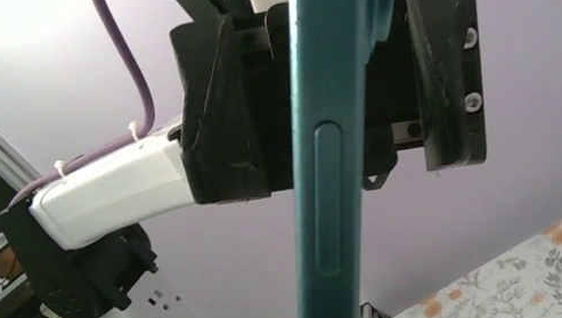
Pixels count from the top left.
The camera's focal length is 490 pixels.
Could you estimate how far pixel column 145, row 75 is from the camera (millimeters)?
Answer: approx. 726 millimeters
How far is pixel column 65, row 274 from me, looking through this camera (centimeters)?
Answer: approx. 42.6 centimeters
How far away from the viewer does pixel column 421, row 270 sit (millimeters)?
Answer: approx. 774 millimeters
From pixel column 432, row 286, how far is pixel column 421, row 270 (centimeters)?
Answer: approx. 3.7 centimeters
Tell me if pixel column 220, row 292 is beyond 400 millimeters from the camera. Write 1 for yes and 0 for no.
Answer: 1
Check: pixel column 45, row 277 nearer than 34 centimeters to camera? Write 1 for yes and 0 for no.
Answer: 0
